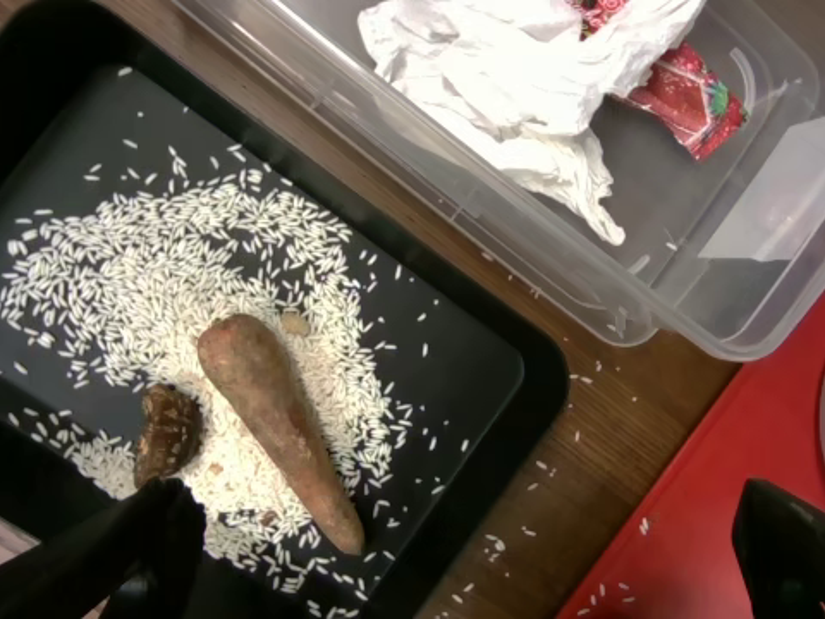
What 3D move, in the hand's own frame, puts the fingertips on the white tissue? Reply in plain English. 0.010 m right, 0.063 m up and 0.205 m forward in the hand's frame.
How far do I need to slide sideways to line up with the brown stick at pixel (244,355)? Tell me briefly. Approximately 0.092 m left.
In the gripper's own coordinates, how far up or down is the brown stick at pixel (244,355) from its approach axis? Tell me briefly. You'd move 0.046 m down.
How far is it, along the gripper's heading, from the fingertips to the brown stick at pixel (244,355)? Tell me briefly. Approximately 0.129 m.
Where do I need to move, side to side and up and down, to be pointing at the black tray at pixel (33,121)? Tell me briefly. Translate 0.192 m left and 0.040 m up.
